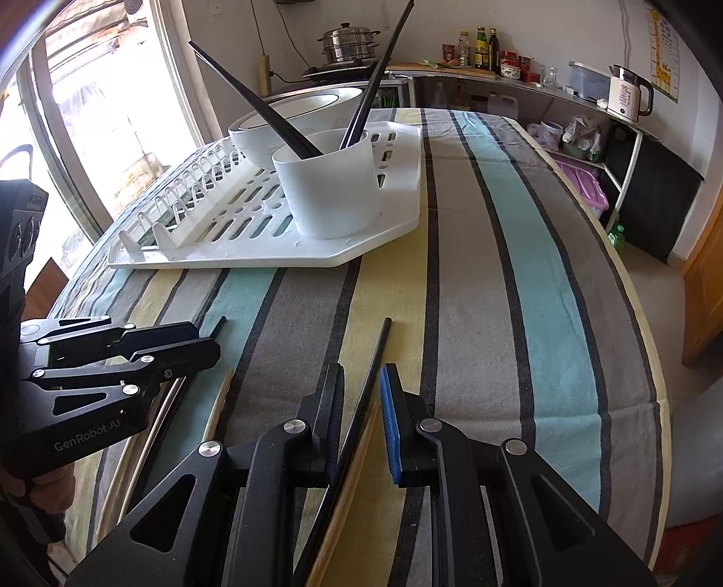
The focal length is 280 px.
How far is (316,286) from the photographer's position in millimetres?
177

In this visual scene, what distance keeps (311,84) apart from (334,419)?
1.41 m

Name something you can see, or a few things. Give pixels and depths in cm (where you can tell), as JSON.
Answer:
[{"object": "striped cloth", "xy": [474, 289], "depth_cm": 15.9}, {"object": "steel steamer pot", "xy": [350, 43]}, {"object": "white electric kettle", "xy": [627, 92]}, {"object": "large window", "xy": [104, 117]}]

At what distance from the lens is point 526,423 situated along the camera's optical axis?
0.351 feet

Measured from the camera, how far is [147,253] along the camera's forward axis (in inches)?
8.98

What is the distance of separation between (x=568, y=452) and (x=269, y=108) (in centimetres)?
28.4

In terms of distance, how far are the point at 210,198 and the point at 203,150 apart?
0.38 m

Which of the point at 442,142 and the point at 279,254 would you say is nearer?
the point at 279,254

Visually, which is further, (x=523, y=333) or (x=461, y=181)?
(x=461, y=181)

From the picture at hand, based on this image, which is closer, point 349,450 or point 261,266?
point 349,450

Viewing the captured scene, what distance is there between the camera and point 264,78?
0.95 m

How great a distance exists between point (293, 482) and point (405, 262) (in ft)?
0.48

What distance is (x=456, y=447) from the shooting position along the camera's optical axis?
67 mm

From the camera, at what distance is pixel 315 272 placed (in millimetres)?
184

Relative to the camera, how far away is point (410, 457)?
69 millimetres

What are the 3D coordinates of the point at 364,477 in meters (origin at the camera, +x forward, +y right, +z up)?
(0.106, 0.002, -0.077)

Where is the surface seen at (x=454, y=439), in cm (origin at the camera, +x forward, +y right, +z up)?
(7.0, 2.7, -3.9)

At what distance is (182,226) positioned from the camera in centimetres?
22.9
